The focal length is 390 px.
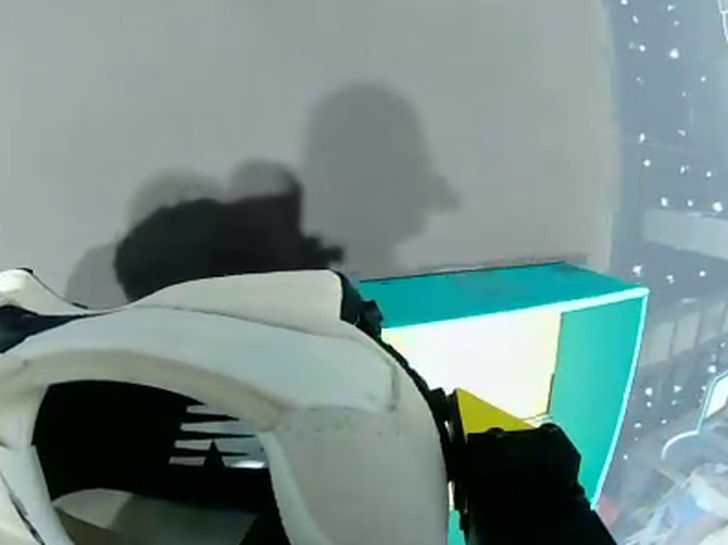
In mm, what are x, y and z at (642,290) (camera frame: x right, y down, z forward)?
(261, 21, 300)

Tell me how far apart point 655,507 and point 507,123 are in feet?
3.337

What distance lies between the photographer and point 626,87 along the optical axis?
1.292 ft

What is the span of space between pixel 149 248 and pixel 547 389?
1.683 ft

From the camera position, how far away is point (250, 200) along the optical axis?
14.50 inches

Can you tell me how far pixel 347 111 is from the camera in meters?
0.362

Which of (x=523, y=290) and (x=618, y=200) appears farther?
(x=618, y=200)

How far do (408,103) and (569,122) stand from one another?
0.203 meters

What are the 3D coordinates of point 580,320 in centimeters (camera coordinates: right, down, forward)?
(25.1, 5.9, 40.4)

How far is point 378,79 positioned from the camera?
0.358 metres

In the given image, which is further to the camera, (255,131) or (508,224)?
(508,224)

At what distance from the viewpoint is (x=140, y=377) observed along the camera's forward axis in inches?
3.00

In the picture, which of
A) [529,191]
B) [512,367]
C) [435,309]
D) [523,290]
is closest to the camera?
[435,309]

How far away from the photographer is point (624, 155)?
0.416 metres

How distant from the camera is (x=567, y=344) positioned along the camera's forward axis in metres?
0.432

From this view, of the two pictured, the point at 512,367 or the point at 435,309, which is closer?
the point at 435,309

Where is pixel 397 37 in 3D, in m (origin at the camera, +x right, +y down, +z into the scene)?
(0.026, -0.242, 0.349)

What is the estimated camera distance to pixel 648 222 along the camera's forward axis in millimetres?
445

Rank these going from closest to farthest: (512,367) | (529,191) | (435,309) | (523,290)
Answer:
(435,309) → (523,290) → (529,191) → (512,367)

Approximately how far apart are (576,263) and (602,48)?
0.968 ft

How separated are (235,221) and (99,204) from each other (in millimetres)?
161

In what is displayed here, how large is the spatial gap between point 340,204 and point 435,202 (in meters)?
0.099

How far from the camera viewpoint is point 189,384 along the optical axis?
0.074 metres
